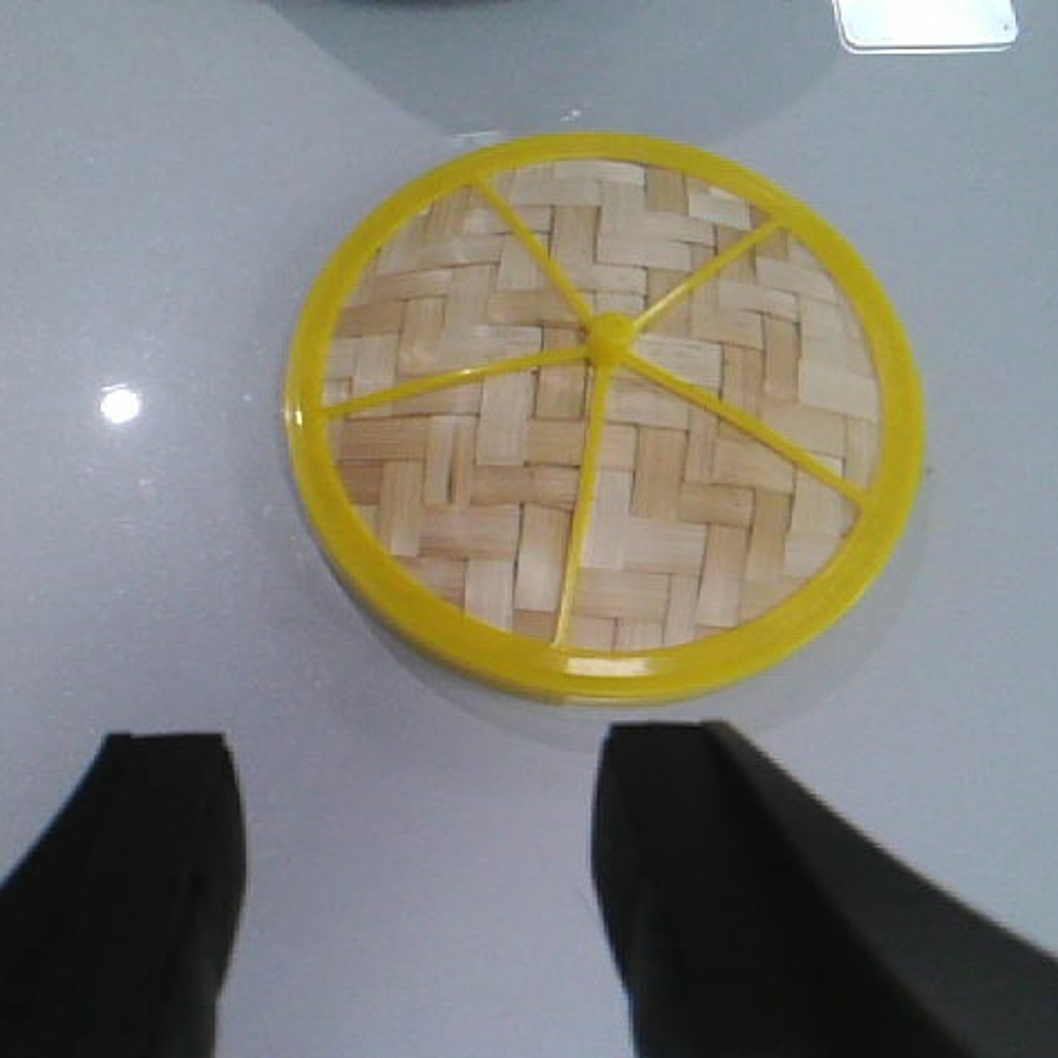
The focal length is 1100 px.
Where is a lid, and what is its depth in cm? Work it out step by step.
Location: (605, 392)
Endpoints: (287, 418), (918, 418)
Size in the image = 918 - 287 = 631 px
Actual size ≈ 21.7 cm
Distance = focal length * actual size / size in the image = 1100 * 21.7 / 631 = 37.8 cm
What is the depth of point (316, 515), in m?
0.371
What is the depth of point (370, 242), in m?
0.412
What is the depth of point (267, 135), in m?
0.458
